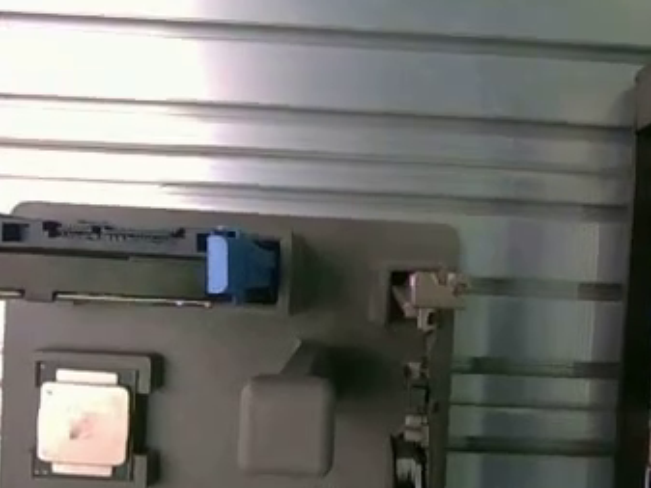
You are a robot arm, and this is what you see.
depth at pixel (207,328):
0.373 m
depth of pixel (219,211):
0.383 m
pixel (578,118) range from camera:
0.375 m
